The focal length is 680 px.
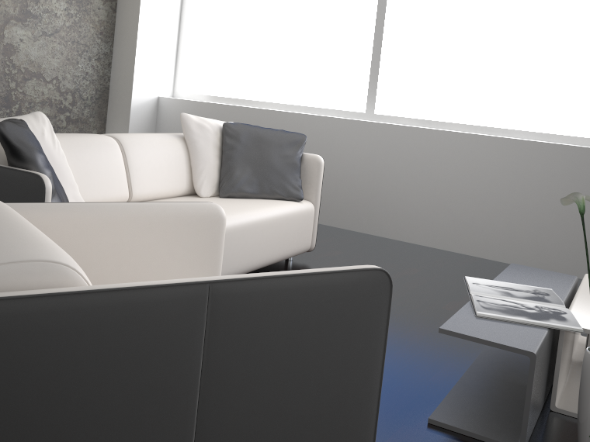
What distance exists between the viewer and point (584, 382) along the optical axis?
223 centimetres

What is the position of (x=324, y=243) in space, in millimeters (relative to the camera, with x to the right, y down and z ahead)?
(209, 150, 4872)

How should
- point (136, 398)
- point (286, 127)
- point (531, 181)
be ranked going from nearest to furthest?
point (136, 398), point (531, 181), point (286, 127)

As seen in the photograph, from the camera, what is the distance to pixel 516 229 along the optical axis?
15.8 ft

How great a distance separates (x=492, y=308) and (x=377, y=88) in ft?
10.6

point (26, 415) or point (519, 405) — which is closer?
point (26, 415)

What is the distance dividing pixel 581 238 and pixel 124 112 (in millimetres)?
3851

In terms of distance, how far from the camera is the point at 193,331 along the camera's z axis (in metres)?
1.25

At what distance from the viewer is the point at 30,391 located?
1091 millimetres

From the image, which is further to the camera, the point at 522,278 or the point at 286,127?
the point at 286,127

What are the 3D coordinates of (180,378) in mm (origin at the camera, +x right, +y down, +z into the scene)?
(-203, 275, 1250)

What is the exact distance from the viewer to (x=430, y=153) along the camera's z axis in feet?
16.6

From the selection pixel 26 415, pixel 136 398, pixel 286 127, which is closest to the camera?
pixel 26 415

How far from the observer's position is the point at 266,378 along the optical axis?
1.36 meters

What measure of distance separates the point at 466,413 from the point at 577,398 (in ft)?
1.71

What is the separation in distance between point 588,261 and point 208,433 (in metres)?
1.50

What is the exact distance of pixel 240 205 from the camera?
12.3ft

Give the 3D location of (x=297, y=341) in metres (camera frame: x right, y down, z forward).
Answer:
(0.00, 0.24, 1.39)

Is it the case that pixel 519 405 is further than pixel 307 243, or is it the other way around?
pixel 307 243

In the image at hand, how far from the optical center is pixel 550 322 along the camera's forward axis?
2424 mm

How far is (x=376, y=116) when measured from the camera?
17.9 ft

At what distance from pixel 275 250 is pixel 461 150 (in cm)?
184

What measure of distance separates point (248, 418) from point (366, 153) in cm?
410
